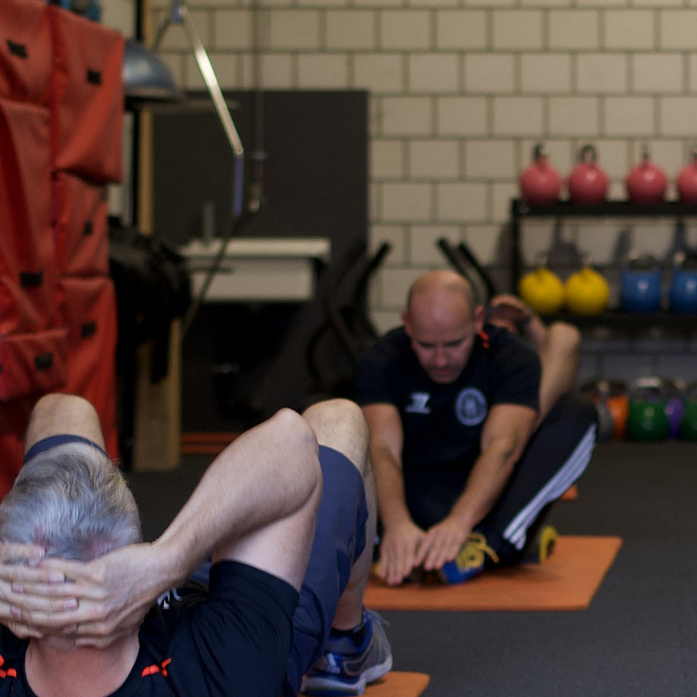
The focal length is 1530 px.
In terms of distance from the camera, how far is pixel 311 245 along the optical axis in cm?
736

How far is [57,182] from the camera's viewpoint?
4.76 metres

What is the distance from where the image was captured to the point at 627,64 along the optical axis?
7.86 meters

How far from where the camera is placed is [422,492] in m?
4.18

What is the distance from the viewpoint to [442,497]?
4164mm

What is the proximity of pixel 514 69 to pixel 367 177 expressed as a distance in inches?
37.7

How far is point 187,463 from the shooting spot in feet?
23.1

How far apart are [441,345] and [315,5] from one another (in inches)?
177

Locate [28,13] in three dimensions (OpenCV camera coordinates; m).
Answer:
(-0.94, -0.98, 4.51)

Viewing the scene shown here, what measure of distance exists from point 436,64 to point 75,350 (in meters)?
3.66

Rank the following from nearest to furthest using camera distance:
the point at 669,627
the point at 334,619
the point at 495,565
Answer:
the point at 334,619 → the point at 669,627 → the point at 495,565

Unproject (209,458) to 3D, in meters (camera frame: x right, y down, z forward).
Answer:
(-0.65, 0.51, 7.30)

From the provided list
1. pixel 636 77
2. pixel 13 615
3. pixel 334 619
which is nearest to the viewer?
pixel 13 615

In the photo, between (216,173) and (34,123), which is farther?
(216,173)

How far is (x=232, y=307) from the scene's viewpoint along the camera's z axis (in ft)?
25.8

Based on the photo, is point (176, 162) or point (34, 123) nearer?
point (34, 123)

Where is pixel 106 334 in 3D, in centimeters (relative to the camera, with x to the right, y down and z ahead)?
(-80, -5, 516)

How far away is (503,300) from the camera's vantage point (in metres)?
5.17

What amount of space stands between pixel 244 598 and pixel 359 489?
0.50 meters

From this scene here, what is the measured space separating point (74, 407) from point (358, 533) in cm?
53

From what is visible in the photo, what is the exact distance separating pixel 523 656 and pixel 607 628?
13.9 inches

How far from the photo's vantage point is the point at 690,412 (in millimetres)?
7592
